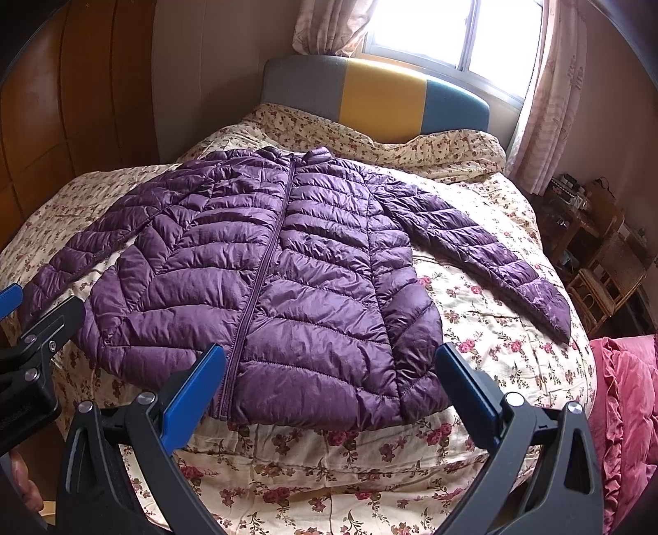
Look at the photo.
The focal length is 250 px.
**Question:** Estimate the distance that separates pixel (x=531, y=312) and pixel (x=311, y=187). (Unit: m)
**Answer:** ~0.496 meters

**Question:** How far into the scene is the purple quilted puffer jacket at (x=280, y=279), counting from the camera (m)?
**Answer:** ~0.316 meters

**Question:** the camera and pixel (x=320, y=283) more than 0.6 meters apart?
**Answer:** no

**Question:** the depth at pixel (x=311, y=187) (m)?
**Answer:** ~0.492 meters

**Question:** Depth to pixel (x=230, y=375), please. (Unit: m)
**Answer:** ~0.207 meters

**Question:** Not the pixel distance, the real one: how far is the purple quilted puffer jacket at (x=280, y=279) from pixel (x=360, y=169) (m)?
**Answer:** ~0.404 meters

